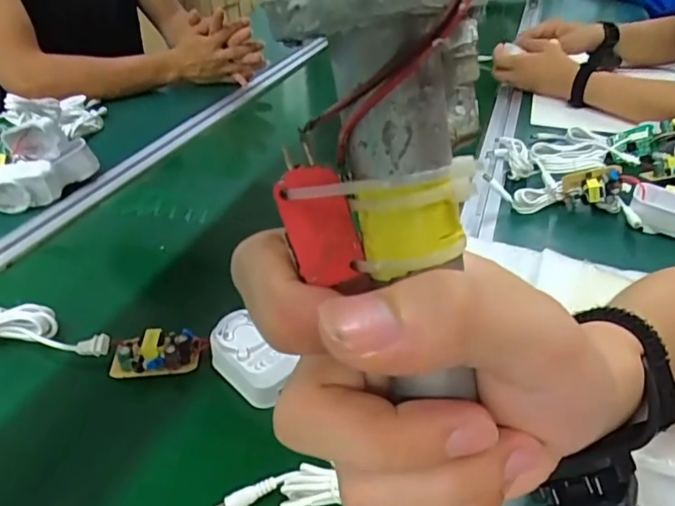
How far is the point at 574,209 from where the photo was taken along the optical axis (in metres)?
0.576

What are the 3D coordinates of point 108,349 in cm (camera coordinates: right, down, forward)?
(-17.3, 7.4, 42.4)

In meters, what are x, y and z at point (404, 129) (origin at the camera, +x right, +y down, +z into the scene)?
(0.014, -0.026, 0.113)

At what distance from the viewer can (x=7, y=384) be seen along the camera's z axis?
456 millimetres

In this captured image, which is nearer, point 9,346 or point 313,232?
point 313,232

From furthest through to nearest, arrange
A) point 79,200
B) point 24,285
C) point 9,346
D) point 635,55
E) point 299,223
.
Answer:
point 635,55, point 79,200, point 24,285, point 9,346, point 299,223

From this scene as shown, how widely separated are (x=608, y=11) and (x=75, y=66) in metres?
1.533

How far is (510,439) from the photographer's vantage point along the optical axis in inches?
5.40

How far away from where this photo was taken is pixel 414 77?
0.109 metres

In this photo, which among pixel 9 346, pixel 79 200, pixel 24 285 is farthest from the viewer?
pixel 79 200

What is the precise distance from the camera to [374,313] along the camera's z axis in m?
0.113

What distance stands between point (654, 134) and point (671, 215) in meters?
0.178

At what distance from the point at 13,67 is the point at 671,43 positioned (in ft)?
3.944

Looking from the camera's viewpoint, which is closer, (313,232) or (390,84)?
(390,84)

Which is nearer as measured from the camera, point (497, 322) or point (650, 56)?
point (497, 322)

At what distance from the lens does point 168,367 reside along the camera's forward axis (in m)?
0.414

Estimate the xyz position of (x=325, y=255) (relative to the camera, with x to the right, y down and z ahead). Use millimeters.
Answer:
(-3, 1, 132)

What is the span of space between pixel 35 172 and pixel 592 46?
3.146 feet

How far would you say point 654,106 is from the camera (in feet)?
2.699

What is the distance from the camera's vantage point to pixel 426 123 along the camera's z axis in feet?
0.377

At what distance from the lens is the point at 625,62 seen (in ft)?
3.209

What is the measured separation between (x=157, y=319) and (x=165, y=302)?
0.066 feet
